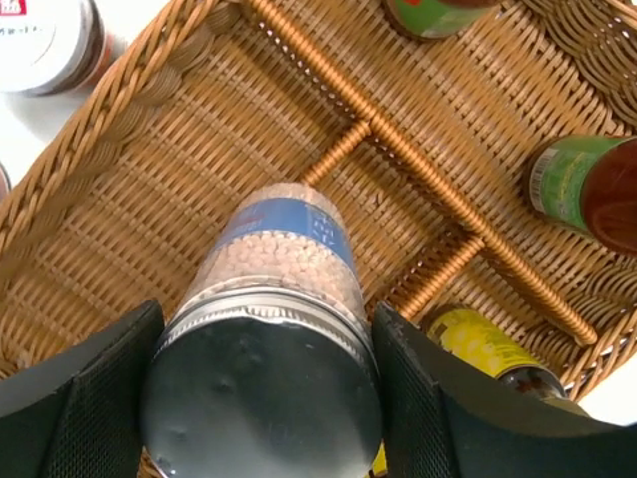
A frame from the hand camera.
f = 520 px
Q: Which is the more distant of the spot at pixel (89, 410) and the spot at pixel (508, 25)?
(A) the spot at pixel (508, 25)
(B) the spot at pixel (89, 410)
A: (A)
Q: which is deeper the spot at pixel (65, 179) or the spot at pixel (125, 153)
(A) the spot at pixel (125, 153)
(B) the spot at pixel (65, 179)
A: (A)
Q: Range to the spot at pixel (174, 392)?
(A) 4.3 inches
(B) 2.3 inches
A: (A)
